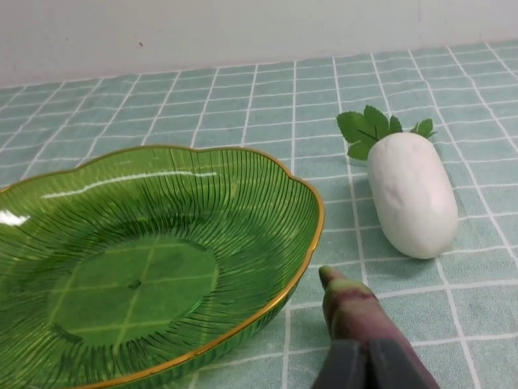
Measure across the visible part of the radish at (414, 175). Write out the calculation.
True span ~ 4.9 cm
Opposite edges: (372, 190), (443, 166)
Span in pixels = sqrt((443 - 372)**2 + (190 - 166)**2) = 75 px
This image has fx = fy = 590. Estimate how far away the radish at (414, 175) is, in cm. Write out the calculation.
Distance from the camera = focal length * true span / span in pixels = 590 * 4.9 / 75 = 38.5 cm
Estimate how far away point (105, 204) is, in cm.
43.7
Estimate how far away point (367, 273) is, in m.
0.37
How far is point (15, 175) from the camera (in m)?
0.53
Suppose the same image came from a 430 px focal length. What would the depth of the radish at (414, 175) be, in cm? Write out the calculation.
Distance from the camera = focal length * true span / span in pixels = 430 * 4.9 / 75 = 28.1 cm
